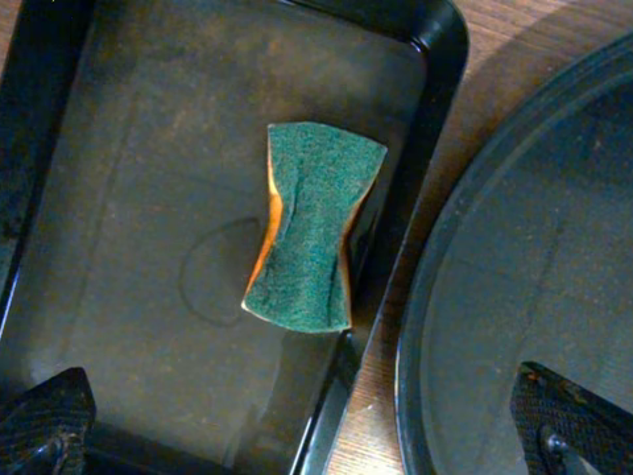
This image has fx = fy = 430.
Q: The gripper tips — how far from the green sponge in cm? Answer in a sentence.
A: I'd put it at 10.7 centimetres.
